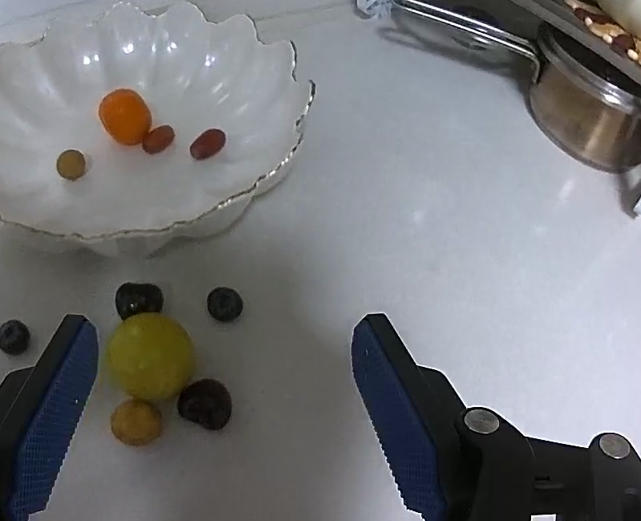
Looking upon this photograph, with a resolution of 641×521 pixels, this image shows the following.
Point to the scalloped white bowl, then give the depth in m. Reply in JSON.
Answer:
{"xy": [26, 117], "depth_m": 0.357}

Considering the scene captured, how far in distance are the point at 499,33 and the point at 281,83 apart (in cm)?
25.0

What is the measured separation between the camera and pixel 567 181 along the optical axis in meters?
0.424

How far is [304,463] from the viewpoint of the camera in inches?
10.13

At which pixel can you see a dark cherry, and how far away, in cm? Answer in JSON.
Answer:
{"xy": [204, 404], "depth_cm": 24.8}

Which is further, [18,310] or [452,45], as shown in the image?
[452,45]

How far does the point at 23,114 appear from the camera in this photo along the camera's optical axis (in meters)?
0.355

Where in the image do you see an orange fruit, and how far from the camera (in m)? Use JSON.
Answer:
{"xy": [123, 116], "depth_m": 0.343}

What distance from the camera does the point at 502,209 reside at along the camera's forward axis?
39.1cm

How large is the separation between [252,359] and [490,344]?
0.156 metres

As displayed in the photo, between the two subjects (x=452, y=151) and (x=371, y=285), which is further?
(x=452, y=151)

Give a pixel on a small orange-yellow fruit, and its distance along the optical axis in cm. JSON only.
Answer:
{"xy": [135, 422], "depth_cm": 23.4}

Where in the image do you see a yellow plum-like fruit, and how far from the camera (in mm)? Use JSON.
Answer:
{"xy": [152, 355], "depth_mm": 238}

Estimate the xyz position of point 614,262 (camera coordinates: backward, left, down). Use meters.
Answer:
(-0.372, -0.254, 0.011)

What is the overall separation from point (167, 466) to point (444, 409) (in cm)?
20.8

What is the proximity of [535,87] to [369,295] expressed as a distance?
1.003 ft

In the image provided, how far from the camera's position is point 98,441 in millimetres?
244

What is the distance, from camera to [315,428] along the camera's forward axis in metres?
0.271

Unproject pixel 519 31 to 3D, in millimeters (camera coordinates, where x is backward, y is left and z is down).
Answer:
(-488, -238, -245)

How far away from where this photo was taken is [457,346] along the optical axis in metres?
0.313

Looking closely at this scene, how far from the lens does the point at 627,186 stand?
1.428ft

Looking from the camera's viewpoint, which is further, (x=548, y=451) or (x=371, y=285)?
(x=371, y=285)
